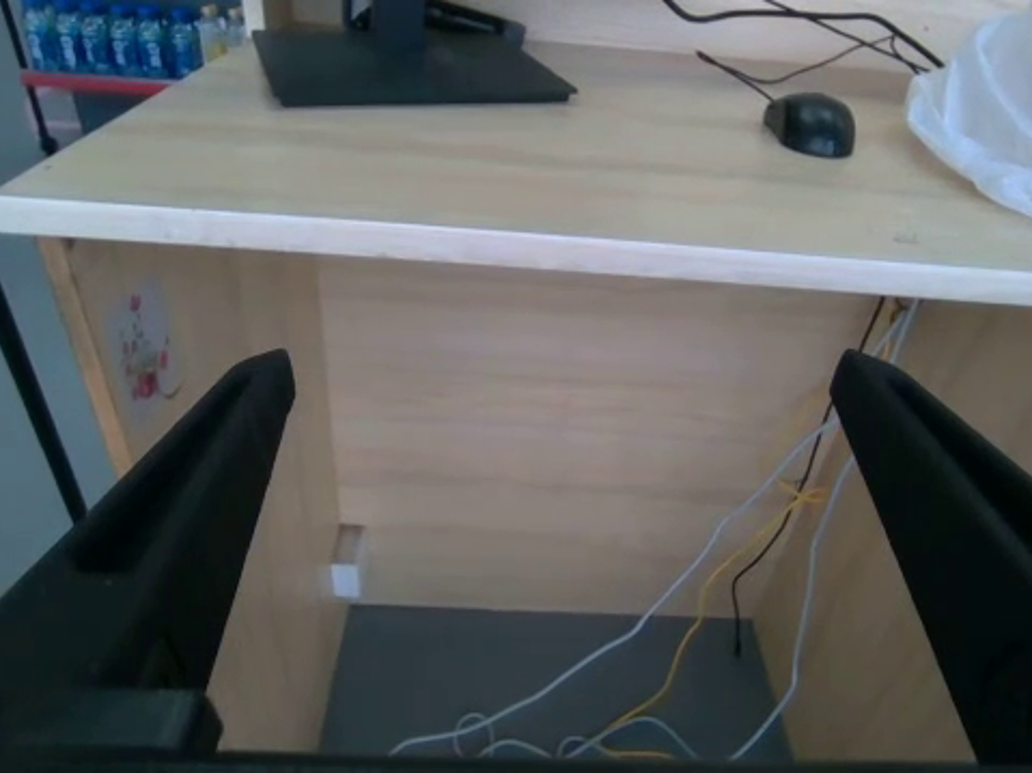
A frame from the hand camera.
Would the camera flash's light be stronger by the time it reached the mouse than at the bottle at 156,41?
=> yes
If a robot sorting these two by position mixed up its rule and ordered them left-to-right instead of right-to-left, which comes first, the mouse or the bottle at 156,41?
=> the bottle
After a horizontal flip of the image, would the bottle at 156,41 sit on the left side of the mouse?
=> no
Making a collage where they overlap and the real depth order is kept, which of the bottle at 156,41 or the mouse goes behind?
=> the bottle
